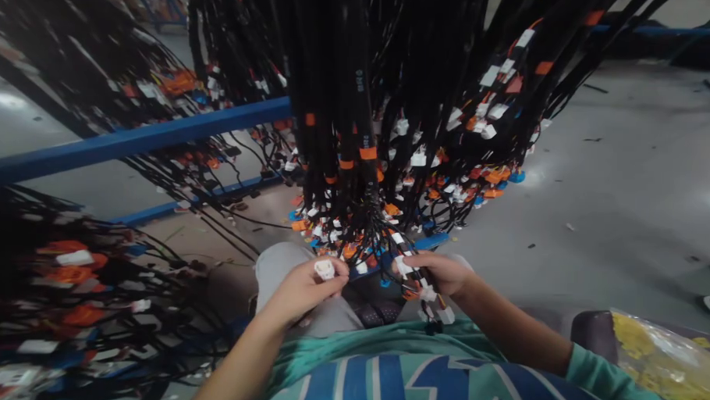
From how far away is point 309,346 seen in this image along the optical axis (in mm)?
309

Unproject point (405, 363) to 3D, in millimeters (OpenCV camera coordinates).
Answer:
(39, 164, 165)

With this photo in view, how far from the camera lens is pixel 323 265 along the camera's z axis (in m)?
0.27

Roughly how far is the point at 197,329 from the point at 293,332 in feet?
1.59

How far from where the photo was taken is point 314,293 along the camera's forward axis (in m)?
0.26

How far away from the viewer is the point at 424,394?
0.14 metres

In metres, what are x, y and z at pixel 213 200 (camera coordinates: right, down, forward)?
(-0.548, 0.008, 0.974)

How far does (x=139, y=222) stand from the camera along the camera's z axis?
1039 millimetres

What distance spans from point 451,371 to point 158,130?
2.256 ft

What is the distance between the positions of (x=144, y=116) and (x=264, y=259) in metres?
0.53

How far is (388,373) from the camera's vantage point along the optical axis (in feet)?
0.50

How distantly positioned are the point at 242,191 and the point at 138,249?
494 mm

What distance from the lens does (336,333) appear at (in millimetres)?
348

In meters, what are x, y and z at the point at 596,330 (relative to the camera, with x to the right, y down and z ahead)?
(0.481, 0.339, 0.437)

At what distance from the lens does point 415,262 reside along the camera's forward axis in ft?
0.95

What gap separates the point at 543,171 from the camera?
4.794ft
